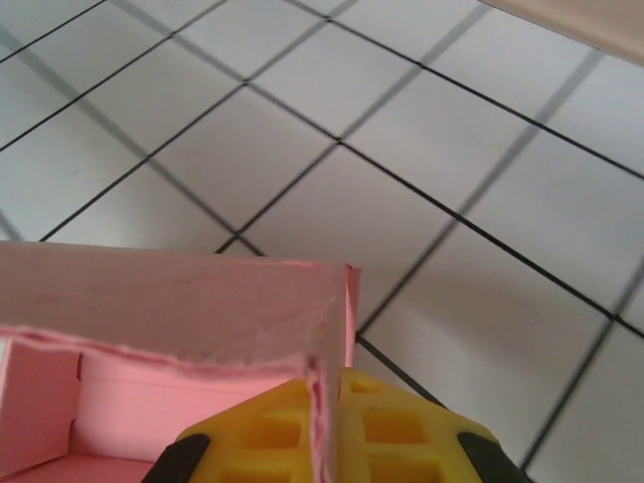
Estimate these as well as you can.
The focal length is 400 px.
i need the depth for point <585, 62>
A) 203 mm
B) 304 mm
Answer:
B
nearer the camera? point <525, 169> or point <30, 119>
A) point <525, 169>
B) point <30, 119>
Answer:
A
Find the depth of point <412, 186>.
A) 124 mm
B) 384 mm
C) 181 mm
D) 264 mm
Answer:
D
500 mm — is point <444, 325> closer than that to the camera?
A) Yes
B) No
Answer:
A
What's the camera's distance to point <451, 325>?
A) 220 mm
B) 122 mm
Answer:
A
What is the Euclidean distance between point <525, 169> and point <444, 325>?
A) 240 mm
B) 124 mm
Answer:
B
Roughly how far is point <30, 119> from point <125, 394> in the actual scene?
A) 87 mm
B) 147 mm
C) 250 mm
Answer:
C
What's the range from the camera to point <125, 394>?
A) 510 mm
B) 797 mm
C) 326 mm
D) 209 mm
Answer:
D
